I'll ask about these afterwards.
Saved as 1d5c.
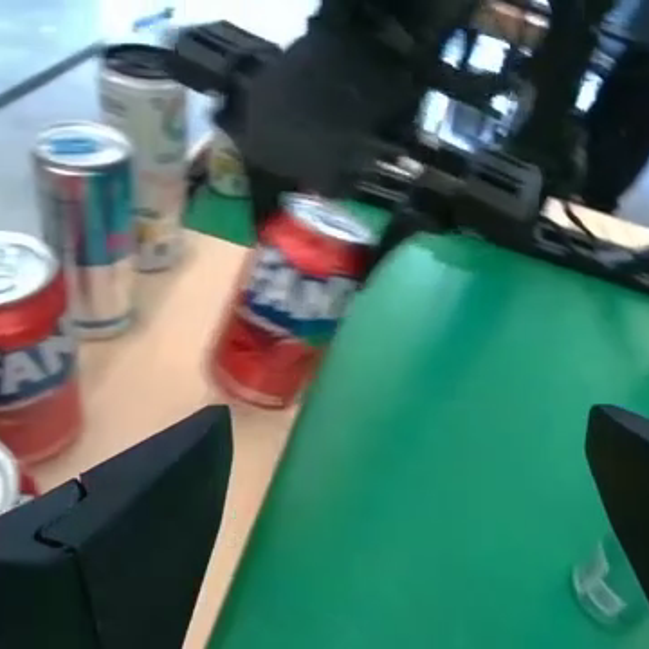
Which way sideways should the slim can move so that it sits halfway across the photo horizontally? right
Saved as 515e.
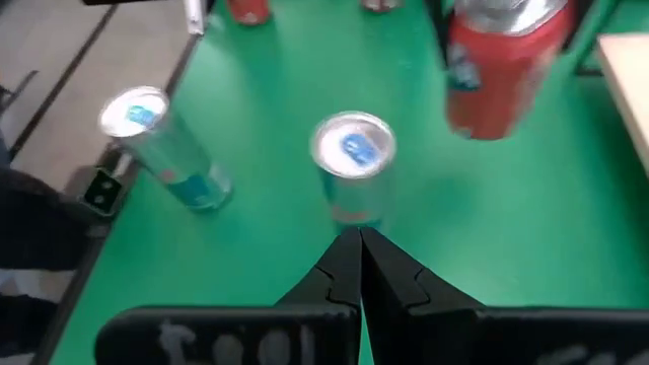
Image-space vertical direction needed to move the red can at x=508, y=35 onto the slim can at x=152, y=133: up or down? down
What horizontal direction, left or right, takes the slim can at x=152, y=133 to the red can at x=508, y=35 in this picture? right
